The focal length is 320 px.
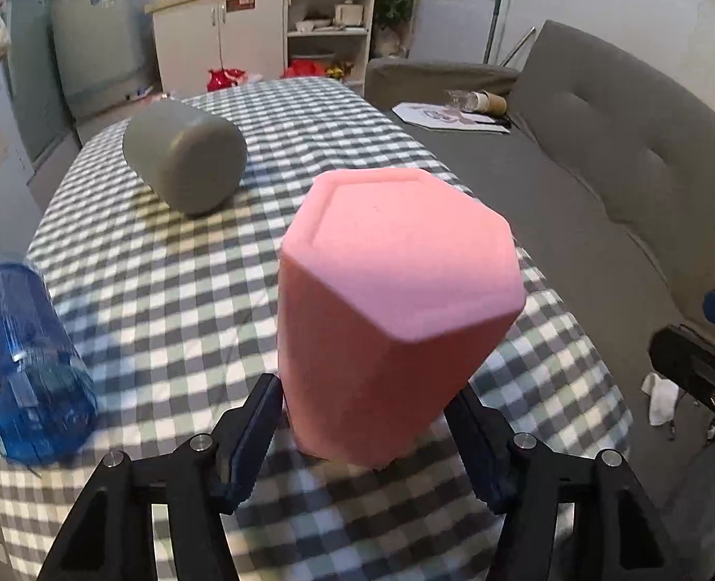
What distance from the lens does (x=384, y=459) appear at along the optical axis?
103 mm

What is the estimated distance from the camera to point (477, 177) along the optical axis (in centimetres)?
64.3

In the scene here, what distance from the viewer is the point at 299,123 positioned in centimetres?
29.5

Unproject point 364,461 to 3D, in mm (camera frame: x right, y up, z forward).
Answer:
(2, -63, 106)

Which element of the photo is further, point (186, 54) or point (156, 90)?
point (156, 90)

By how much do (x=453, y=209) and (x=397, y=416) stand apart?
0.048 metres

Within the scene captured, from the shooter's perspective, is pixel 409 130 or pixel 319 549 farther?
pixel 409 130

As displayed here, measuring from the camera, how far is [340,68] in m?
1.630

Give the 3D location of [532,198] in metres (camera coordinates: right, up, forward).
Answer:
(0.391, 0.209, 0.617)

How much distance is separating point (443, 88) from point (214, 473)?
1.105m

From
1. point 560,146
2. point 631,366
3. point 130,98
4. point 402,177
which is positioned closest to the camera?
point 402,177

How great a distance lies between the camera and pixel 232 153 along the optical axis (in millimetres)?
186

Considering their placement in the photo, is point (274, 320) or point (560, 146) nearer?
point (274, 320)

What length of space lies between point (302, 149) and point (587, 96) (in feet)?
2.935

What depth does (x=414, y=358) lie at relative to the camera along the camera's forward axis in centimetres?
5.2

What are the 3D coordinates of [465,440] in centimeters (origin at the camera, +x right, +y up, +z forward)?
(3.2, -4.4, 8.3)

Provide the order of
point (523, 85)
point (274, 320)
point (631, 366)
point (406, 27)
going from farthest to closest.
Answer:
point (406, 27) → point (523, 85) → point (631, 366) → point (274, 320)

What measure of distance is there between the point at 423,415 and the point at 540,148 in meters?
1.052

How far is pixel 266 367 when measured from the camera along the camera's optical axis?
14.1 centimetres

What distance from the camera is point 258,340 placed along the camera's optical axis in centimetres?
14.9

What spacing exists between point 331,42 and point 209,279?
2.012 meters

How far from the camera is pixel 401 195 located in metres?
0.063
